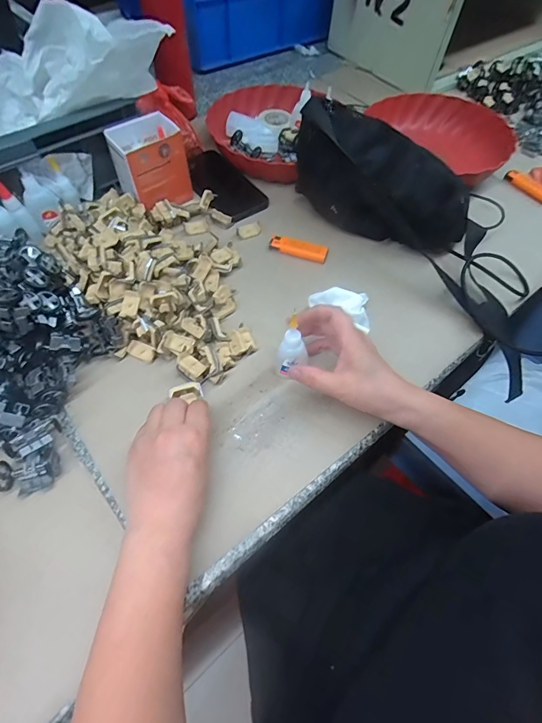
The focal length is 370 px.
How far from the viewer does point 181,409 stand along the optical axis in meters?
0.328

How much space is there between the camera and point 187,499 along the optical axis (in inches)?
11.21

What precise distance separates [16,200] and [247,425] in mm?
413

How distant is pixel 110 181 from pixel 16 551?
0.491 metres

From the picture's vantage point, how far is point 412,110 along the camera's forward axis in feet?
2.217

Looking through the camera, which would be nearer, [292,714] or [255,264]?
[292,714]

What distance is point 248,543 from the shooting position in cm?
32.4

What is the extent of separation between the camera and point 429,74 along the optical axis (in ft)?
2.656

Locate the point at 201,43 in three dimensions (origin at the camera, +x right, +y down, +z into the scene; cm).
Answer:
(-14.5, -66.3, 76.6)

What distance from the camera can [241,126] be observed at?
63.5 centimetres

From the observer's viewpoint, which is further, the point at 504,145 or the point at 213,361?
the point at 504,145

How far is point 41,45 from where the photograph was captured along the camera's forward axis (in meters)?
0.426

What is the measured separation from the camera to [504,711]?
0.166 metres

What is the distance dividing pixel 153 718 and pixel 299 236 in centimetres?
53.2

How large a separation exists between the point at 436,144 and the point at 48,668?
35.58 inches

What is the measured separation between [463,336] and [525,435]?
0.514 feet

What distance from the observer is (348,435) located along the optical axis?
0.383 meters

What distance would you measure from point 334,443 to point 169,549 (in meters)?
0.185

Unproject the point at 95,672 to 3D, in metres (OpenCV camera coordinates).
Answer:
(-0.105, 0.186, 0.220)

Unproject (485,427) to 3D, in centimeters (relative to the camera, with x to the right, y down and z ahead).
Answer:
(20.1, 6.2, 34.4)

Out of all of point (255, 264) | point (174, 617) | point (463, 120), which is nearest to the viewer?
point (174, 617)

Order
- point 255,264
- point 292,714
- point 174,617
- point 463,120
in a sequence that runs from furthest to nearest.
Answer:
point 463,120 > point 255,264 > point 292,714 > point 174,617

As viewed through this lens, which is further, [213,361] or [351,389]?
[213,361]
